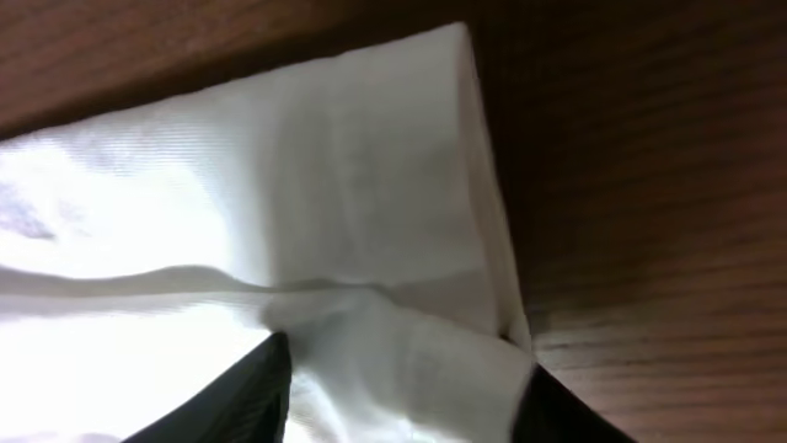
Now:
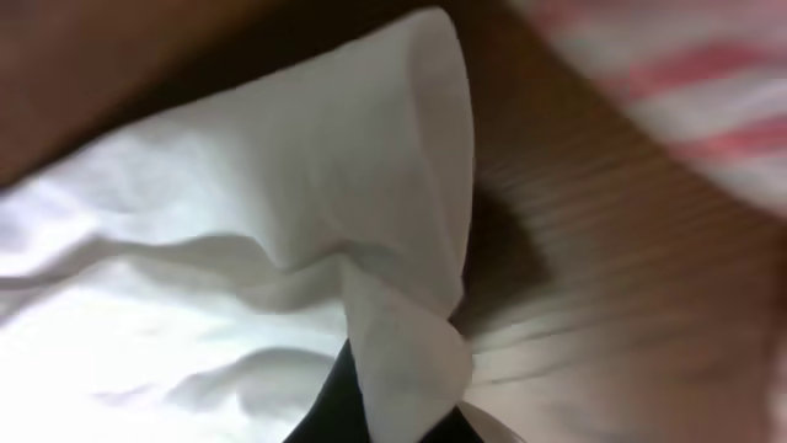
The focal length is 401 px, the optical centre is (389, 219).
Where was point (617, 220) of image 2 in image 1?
out of view
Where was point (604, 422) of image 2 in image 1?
out of view
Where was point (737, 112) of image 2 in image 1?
out of view
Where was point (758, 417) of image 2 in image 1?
out of view
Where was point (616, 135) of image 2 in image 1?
out of view
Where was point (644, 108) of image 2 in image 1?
out of view
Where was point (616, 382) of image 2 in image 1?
out of view
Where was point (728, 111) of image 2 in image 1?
out of view
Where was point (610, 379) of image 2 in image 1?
out of view
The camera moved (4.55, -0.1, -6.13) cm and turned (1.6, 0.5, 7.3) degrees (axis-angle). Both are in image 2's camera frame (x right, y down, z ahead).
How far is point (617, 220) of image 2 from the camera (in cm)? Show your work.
In image 1: out of view, so can't triangulate
Depth ≈ 12.5 cm
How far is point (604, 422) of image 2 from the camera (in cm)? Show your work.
In image 1: out of view, so can't triangulate
Depth ≈ 16.3 cm
